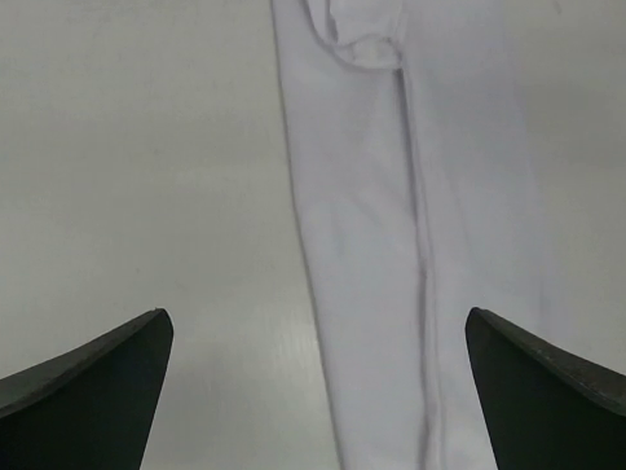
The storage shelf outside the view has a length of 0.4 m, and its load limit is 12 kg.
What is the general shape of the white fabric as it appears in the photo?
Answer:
A long, roughly rectangular strip
i need the depth for the point at x=533, y=206
[metres] Tell me briefly.
Answer:
The depth is 0.377 m.
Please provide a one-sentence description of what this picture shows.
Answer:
A white piece of fabric with a lengthwise fold lies on a pale, plain surface, with two dark gripper fingers visible at the lower edges of the view.
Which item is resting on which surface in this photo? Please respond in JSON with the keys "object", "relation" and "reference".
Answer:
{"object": "white fabric", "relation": "on", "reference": "pale surface"}
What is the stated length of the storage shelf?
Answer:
0.4 m
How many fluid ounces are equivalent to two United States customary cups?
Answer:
16 fluid ounces
